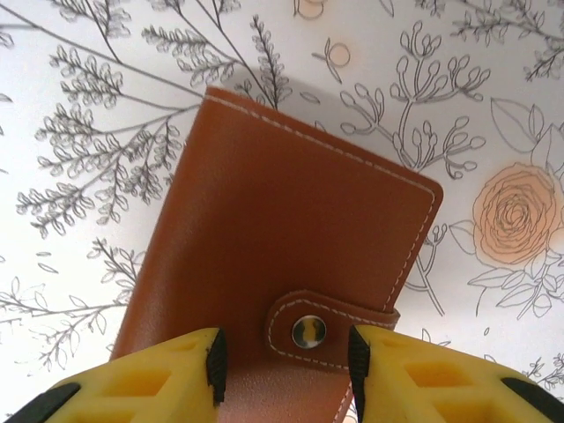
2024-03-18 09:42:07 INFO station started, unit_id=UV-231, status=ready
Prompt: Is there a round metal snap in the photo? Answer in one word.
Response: Yes

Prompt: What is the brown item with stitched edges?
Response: A wallet or small notebook cover

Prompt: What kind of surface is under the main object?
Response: A white surface with a botanical print

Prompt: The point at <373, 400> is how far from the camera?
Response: approx. 7.4 cm

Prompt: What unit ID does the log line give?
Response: The log line gives the unit ID as UV-231.

